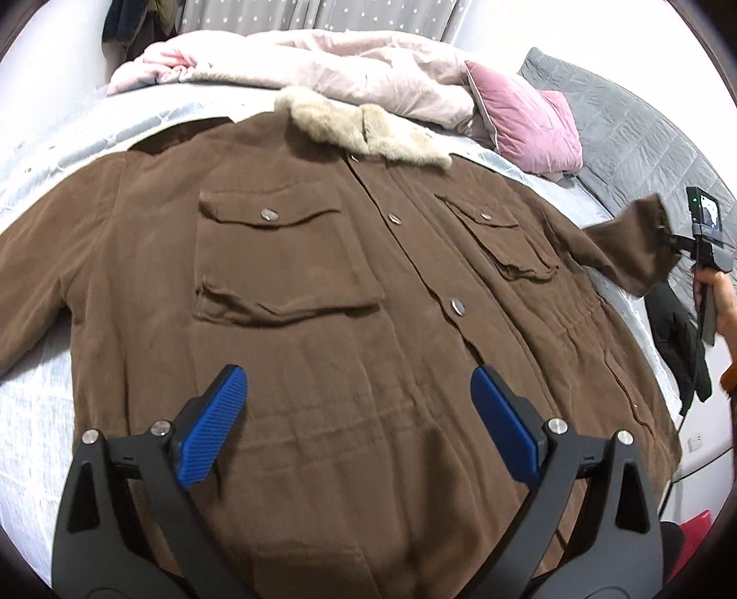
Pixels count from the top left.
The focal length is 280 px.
Looking through the camera, pixel [142, 396] is about 11.1 cm away.
Pixel [561, 194] lies at roughly 73.7 cm from the camera.
In this image, the depth of pixel [373, 244] is roughly 22.6 cm.
